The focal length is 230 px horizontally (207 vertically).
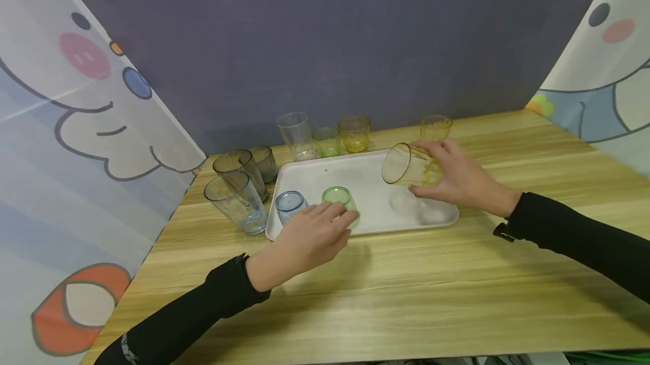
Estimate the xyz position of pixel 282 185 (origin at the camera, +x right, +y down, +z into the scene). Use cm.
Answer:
(-11.3, 0.8, 57.3)

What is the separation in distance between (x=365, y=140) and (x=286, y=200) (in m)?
0.298

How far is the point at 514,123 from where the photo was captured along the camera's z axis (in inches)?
24.36

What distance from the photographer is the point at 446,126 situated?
0.554m

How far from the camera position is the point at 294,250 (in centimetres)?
28.6

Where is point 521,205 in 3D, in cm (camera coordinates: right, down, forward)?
(27.1, 3.5, 32.0)

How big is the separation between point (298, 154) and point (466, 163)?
41.4cm

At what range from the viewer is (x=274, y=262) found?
282mm

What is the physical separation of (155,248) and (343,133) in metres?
0.526

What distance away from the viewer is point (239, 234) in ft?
1.609

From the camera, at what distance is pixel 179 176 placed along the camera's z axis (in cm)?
61.8

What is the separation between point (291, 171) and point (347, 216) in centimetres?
33.1

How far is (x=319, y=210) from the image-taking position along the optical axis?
320 millimetres

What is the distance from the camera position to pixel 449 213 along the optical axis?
43.7cm

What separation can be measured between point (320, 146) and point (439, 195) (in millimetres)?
353

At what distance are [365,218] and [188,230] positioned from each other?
40.3 centimetres

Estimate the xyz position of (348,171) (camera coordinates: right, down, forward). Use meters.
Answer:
(0.053, -0.029, 0.572)

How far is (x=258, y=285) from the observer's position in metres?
0.276
